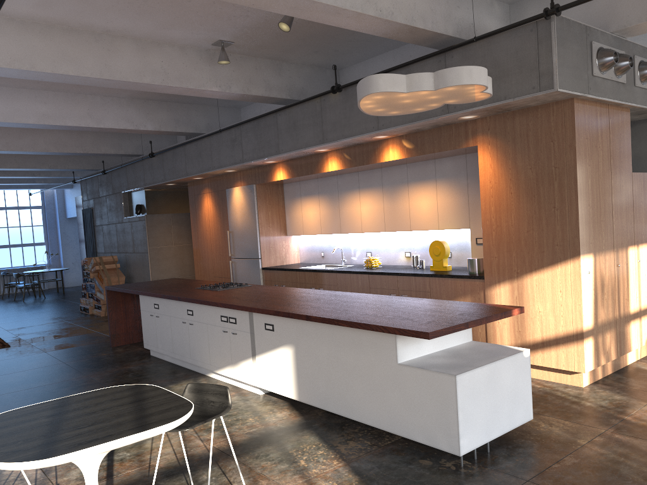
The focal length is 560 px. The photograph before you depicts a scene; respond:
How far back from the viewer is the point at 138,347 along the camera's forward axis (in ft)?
28.4

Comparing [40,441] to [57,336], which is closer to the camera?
[40,441]

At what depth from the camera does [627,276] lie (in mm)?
5824

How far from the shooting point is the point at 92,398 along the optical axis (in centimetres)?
274

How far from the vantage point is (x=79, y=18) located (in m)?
5.70

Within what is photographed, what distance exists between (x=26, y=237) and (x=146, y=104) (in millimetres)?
13387

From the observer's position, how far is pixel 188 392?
3334 mm

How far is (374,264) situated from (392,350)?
3778mm

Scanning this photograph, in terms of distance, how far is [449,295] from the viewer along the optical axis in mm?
6404

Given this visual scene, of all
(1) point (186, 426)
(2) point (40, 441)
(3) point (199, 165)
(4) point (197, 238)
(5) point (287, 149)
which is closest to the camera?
(2) point (40, 441)

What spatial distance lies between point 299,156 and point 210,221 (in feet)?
10.7

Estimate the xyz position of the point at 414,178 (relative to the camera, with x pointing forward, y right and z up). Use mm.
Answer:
(7367, 887, 1006)

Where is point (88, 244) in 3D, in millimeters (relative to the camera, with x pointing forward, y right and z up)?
(14877, -6875, 267)

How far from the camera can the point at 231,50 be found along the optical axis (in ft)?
23.1

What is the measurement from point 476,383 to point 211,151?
6876 mm

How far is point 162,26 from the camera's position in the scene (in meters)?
6.08

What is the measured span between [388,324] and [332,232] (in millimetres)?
4795

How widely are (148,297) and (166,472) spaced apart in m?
4.05

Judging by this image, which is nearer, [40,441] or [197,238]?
[40,441]

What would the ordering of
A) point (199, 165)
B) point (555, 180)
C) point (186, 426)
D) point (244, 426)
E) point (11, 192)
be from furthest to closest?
point (11, 192) → point (199, 165) → point (555, 180) → point (244, 426) → point (186, 426)

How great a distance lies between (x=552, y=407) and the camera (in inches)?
192

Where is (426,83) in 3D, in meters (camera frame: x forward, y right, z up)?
(4.12, 0.58, 1.26)

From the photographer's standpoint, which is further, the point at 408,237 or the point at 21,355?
the point at 21,355
